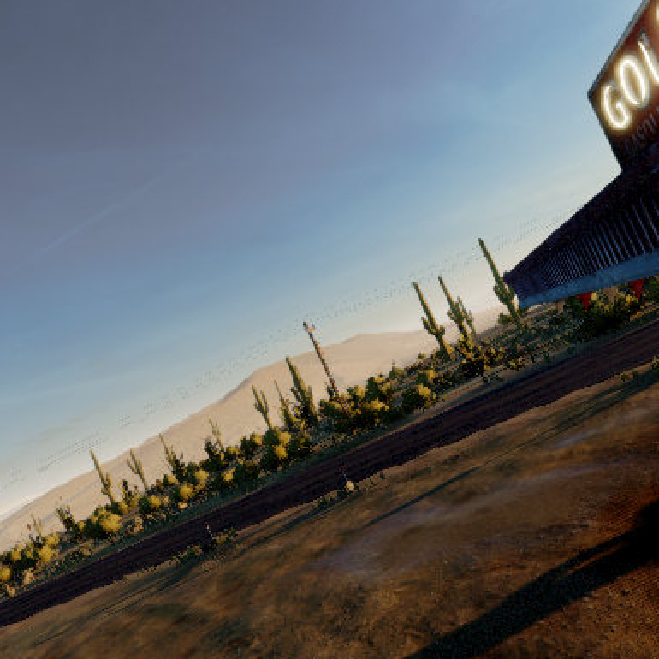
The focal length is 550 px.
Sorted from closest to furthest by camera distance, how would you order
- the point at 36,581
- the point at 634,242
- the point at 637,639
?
the point at 634,242 → the point at 637,639 → the point at 36,581

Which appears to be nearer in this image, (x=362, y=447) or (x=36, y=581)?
(x=362, y=447)

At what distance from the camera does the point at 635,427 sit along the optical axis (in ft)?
44.6

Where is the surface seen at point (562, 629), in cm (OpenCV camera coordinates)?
(310, 400, 705)

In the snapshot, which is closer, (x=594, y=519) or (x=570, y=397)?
(x=594, y=519)

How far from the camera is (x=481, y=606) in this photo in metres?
8.52

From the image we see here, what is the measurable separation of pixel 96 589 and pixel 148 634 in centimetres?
1120

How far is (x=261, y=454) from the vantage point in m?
57.5

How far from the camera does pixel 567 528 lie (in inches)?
392

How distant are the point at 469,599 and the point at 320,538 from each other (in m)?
8.02

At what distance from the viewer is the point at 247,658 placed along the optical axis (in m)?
10.4

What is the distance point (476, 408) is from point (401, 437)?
4.00 metres

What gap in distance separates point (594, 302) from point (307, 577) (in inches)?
1385

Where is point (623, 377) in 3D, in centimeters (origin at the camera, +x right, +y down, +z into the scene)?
(958, 162, 1791)

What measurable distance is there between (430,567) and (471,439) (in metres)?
9.48

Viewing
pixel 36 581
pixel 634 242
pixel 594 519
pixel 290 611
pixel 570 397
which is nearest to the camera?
pixel 634 242

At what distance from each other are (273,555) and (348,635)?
7.74m

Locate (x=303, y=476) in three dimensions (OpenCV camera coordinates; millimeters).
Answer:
(-1383, 7947, 28738)

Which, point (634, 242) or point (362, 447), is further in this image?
point (362, 447)

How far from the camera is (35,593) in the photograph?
31.9m

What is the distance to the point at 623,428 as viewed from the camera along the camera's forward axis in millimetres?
13825

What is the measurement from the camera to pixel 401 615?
9385 millimetres

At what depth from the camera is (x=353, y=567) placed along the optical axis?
1276 centimetres
